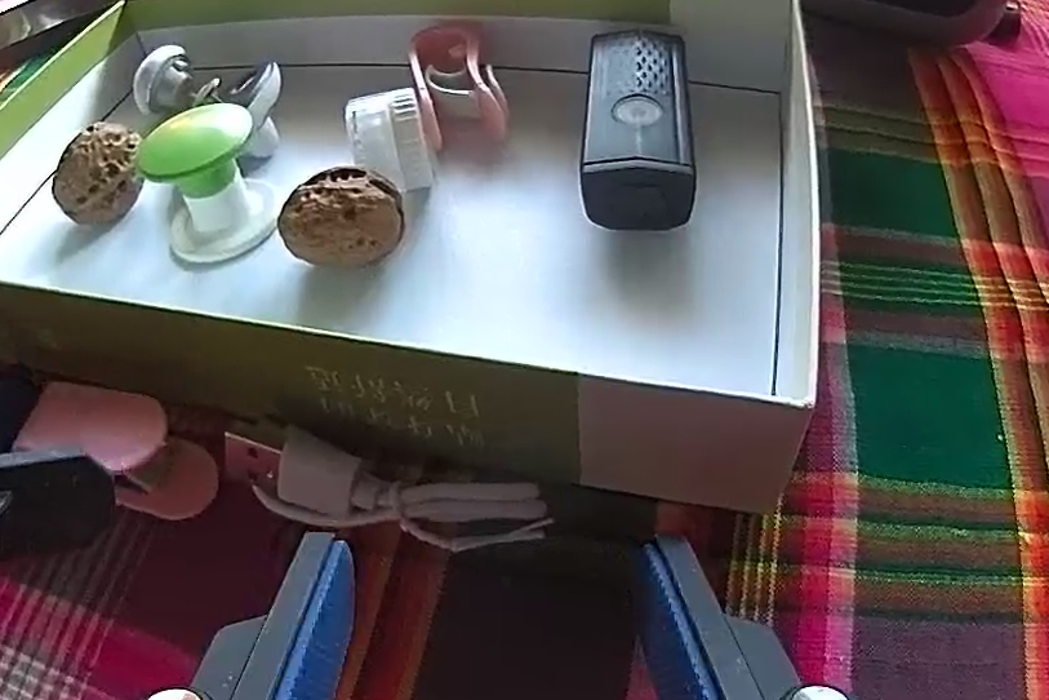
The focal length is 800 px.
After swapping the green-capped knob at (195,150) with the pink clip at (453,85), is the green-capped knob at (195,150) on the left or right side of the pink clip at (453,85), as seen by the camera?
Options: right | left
right
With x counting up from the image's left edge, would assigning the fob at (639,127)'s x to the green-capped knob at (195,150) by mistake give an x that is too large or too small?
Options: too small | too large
too large
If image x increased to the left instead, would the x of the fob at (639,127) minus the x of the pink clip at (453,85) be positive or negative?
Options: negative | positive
negative
